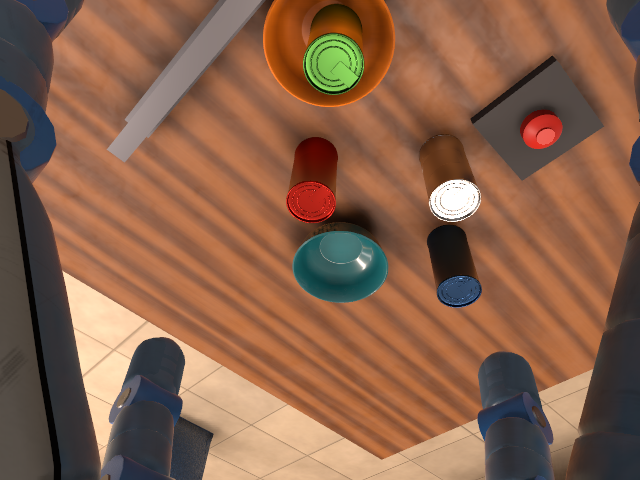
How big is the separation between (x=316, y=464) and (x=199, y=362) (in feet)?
3.34

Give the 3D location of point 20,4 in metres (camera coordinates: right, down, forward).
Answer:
(-0.047, -0.037, 0.077)

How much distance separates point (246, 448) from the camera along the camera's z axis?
2.69m

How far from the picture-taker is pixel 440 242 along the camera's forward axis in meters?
0.69

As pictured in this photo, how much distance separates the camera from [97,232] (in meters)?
0.75

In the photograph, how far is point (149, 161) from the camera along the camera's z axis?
0.67 m

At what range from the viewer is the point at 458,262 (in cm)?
64.5

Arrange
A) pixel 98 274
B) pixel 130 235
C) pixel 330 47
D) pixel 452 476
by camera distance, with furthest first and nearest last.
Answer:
1. pixel 452 476
2. pixel 98 274
3. pixel 130 235
4. pixel 330 47

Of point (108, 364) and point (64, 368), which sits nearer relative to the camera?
point (64, 368)

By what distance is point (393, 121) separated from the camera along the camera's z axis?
61.6cm

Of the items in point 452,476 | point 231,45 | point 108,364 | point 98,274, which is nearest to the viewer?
point 231,45

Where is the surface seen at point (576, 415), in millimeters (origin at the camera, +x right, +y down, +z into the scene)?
(1219, 834, 2345)

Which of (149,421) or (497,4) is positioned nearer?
(149,421)

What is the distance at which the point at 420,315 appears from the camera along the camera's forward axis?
829 millimetres

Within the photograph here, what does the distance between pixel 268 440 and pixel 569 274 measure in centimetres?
222.3

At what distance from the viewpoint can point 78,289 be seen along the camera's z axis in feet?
6.50

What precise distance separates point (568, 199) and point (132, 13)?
1.957 feet

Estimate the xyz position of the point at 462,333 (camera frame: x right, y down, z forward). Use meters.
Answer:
(0.246, 0.161, 0.851)

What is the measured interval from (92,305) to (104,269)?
138.7 cm

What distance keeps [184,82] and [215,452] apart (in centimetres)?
261.9

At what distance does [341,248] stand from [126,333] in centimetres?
169.1

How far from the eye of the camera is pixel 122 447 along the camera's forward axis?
13.2 centimetres

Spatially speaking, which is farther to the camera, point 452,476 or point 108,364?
point 452,476
